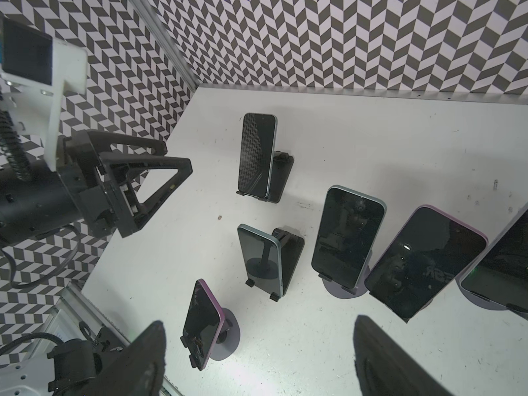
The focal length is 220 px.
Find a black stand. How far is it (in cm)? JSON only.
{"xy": [283, 160], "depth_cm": 51.5}
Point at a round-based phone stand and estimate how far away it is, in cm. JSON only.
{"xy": [228, 340], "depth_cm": 42.4}
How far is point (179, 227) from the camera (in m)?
0.568
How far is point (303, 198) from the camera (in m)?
0.475
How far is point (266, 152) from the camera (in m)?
0.413
